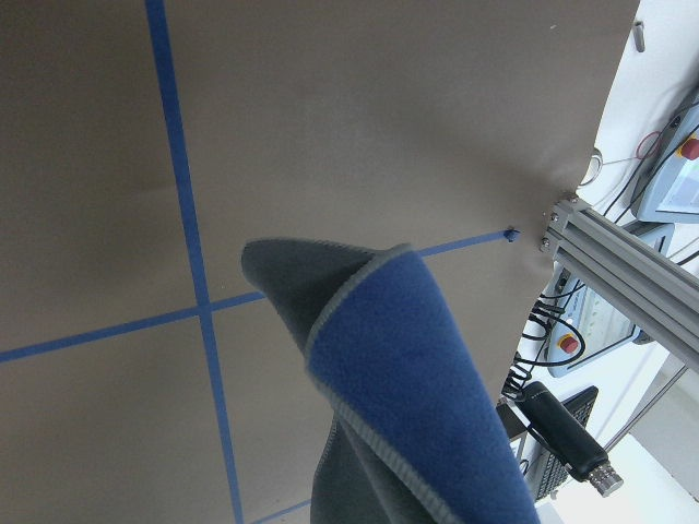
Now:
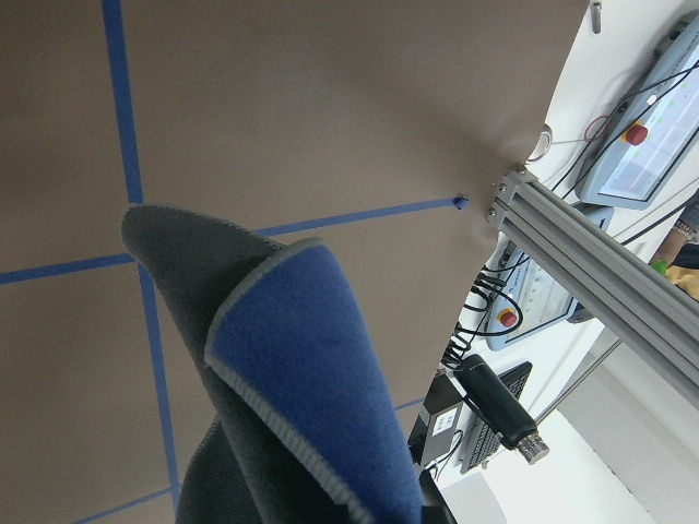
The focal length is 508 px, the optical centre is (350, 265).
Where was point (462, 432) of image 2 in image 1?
[528, 462]
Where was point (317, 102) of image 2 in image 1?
[362, 152]
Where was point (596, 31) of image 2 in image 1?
[641, 49]
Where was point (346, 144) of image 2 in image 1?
[393, 189]
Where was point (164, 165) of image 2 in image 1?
[221, 224]
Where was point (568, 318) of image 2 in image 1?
[634, 339]
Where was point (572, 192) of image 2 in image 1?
[628, 212]
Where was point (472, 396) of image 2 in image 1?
[536, 426]
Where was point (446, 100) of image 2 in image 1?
[490, 138]
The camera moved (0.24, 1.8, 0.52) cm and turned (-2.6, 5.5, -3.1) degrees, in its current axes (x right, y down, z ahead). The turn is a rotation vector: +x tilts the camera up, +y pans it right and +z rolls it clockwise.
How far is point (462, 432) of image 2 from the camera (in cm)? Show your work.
Same point in image 1: (528, 462)
Lens distortion: small
Corrected for the turn = (528, 462) rotated by (2.6, -5.5, 3.1) degrees = (463, 439)
Parallax in y = 439 − 432 = 7 px, too small to triangulate
Estimated depth ≈ 126.8 cm
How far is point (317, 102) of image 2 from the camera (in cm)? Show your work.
Same point in image 1: (362, 152)
Lens distortion: small
Corrected for the turn = (362, 152) rotated by (2.6, -5.5, 3.1) degrees = (320, 127)
Parallax in y = 127 − 102 = 25 px
Pixels from centre = 127 − 265 = -138 px
Depth = (focal length × move down − pixels from centre × move ahead) / parallax = (508 × 1.8 − (-138) × 0.52) / 25 = (914.4 − (-71.76)) / 25 = 986.16 / 25 = 39.4 cm
